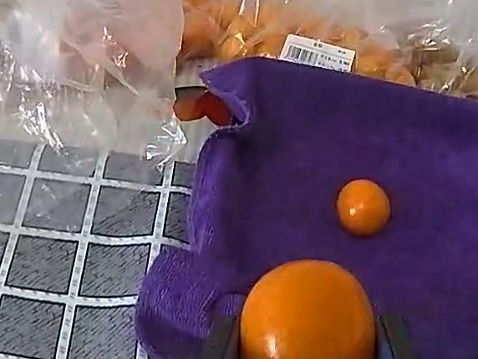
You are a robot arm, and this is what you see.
<question>If the smooth orange fruit @ [307, 347] is ranked as less distant from the camera than the small orange fruit @ [363, 207], is that ranking wrong or correct?
a: wrong b: correct</question>
<answer>b</answer>
<question>Is a rightward sweep from the image centre the one that risks meeting the small orange fruit @ [363, 207]?
a: no b: yes</question>
<answer>b</answer>
<question>Would the smooth orange fruit @ [307, 347] need a longer hook than the small orange fruit @ [363, 207] to pull it in to the camera?
a: yes b: no</question>
<answer>b</answer>
<question>Because of the purple towel @ [466, 188], which side of the frame is the safe lane, right or left?
a: left b: right</question>
<answer>a</answer>
